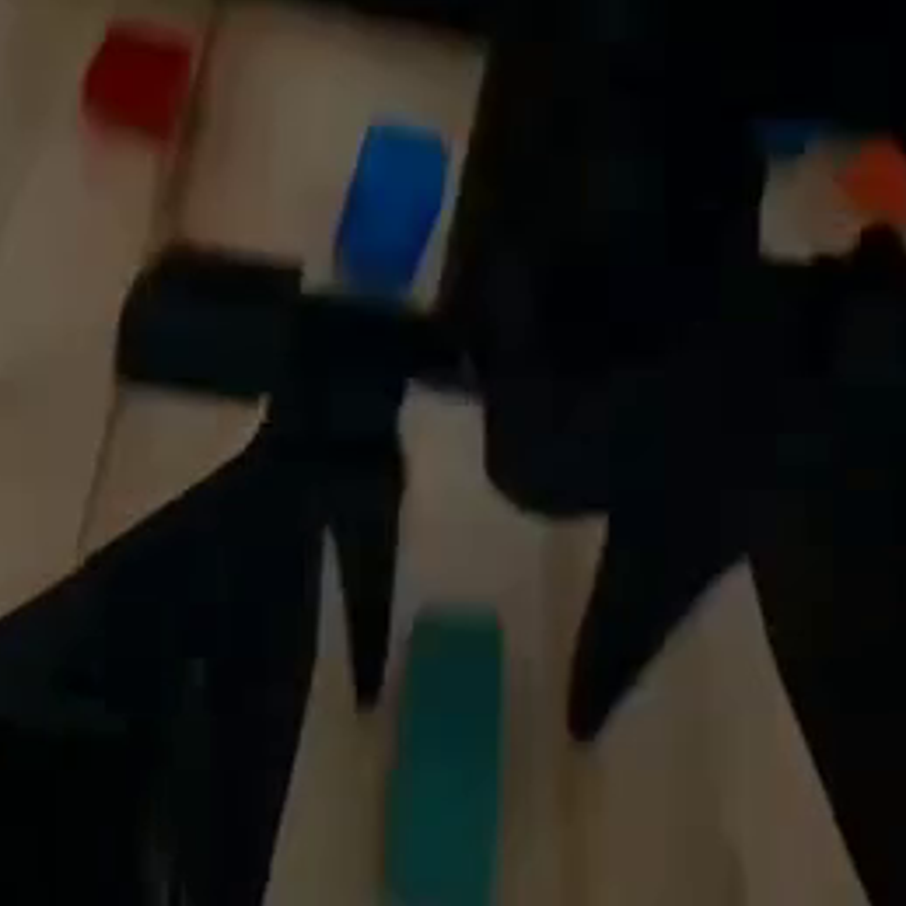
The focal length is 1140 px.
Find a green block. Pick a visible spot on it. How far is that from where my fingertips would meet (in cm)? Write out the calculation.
Where the fingertips would meet: at (553, 487), depth ≈ 11.0 cm
Green block: at (446, 788), depth ≈ 27.3 cm
Ahead = object depth - fingertip depth = 27.3 - 11.0 = 16.3 cm
Right of the fingertips ≈ -1.1 cm
Down from the fingertips ≈ 10.1 cm
Straight-line distance = sqrt(ahead^2 + right^2 + down^2) = sqrt(16.3^2 + (-1.1)^2 + 10.1^2) = 19.2 cm
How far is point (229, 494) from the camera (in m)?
0.087
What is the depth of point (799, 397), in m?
0.172
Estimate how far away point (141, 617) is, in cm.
6.7
